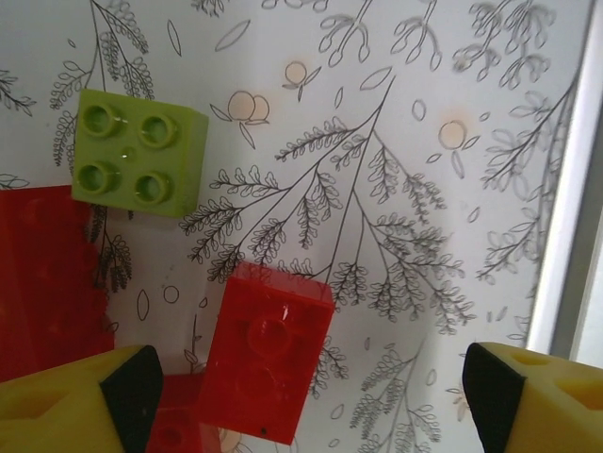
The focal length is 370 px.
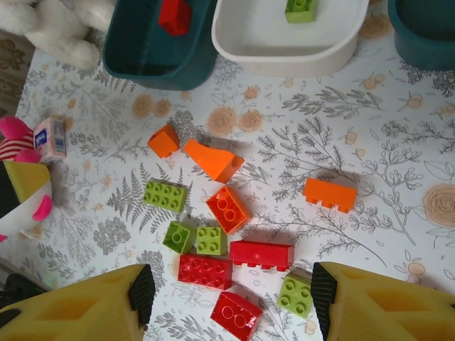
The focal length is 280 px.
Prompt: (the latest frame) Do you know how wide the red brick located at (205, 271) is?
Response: 0.032 m.

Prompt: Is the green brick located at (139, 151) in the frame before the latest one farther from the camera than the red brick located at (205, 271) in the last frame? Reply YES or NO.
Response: NO.

